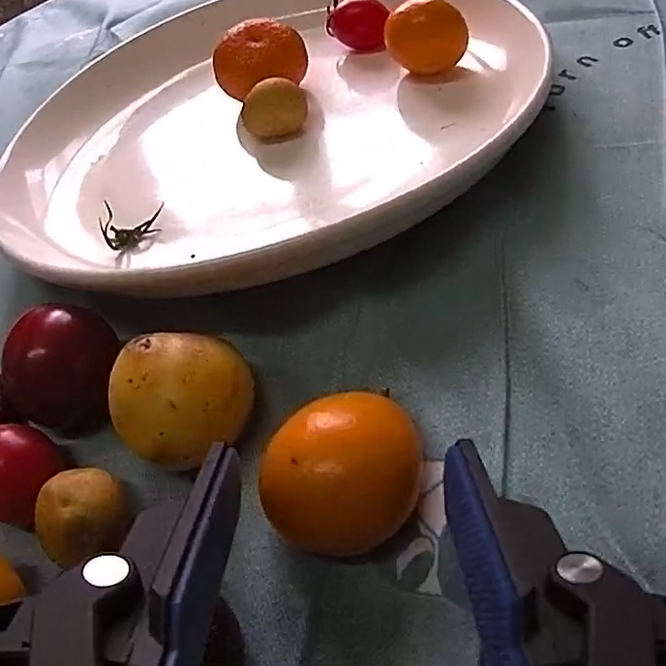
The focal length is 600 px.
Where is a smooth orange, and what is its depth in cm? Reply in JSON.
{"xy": [343, 463], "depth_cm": 11.9}
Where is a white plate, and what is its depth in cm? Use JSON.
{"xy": [138, 131], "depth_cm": 29.2}
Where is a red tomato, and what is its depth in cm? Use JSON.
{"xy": [10, 459], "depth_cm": 14.7}
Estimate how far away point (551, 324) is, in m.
0.155
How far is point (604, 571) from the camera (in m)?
0.074
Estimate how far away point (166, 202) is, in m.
0.238
